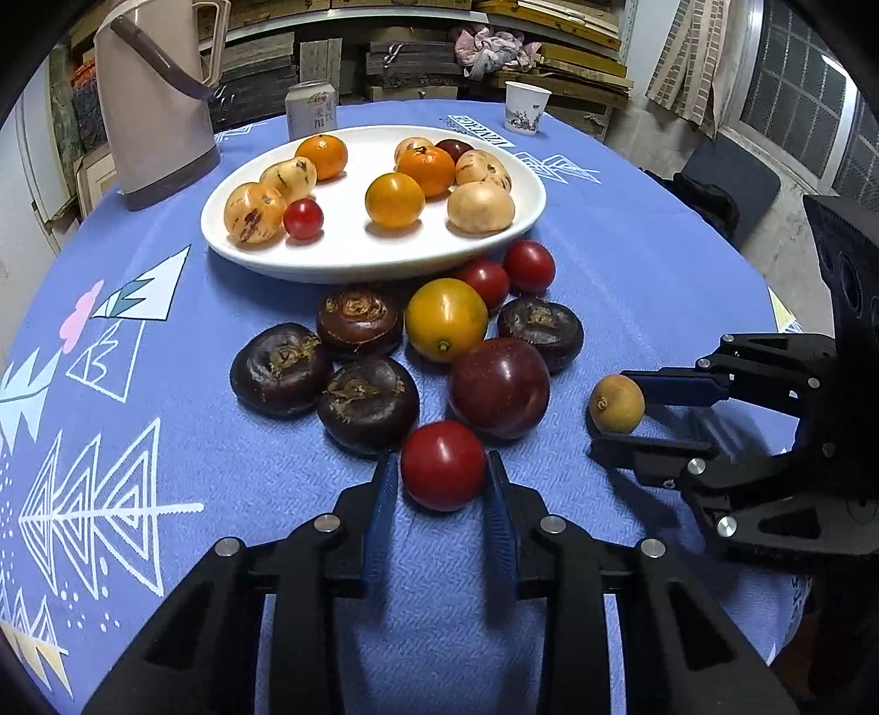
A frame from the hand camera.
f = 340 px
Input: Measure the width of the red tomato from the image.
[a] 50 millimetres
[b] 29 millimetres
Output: b
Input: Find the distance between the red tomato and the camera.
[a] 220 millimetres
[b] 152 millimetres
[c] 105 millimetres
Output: c
